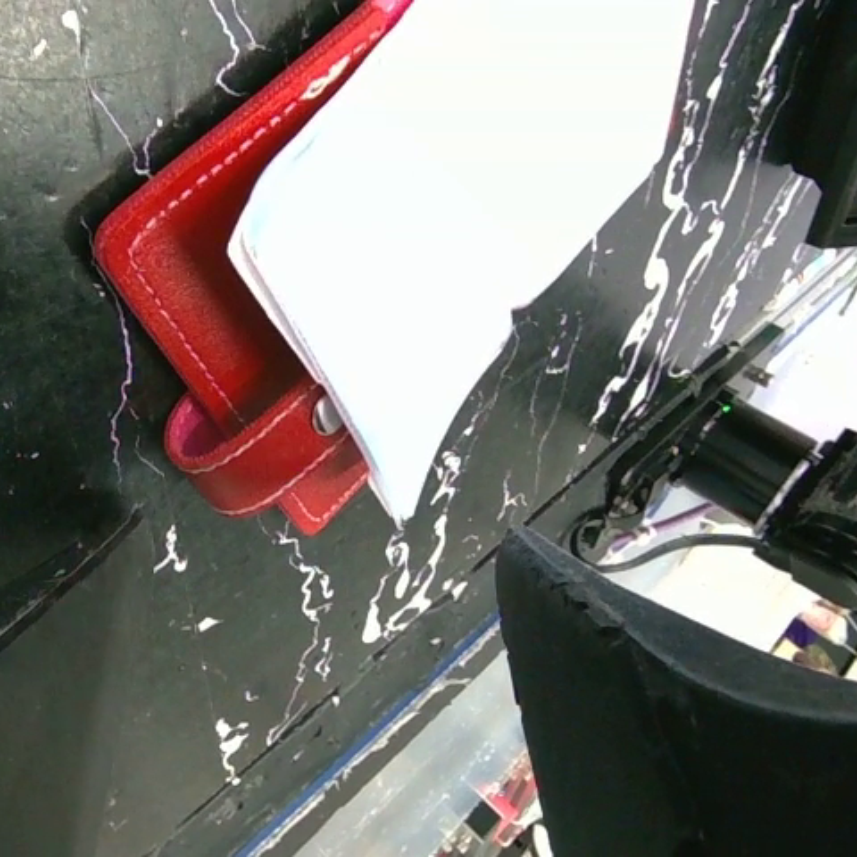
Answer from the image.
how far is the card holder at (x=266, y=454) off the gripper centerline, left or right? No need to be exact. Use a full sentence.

Laterally, the card holder at (x=266, y=454) lies away from the gripper tips by 1 centimetre left.

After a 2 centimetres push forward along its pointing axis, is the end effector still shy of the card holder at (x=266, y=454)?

no

